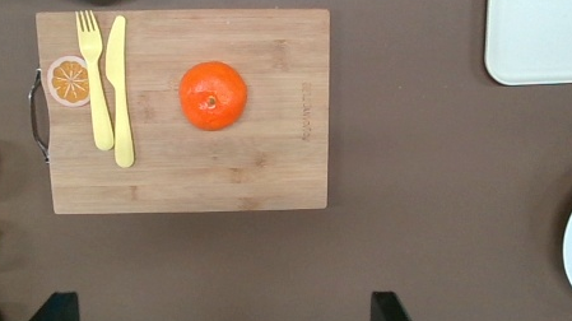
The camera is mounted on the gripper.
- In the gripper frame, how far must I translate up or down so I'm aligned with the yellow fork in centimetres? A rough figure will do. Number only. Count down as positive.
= -11
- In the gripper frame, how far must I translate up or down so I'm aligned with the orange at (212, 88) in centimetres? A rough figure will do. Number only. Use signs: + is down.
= -6
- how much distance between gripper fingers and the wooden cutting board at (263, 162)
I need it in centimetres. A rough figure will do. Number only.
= 42
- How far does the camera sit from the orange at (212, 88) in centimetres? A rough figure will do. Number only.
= 52
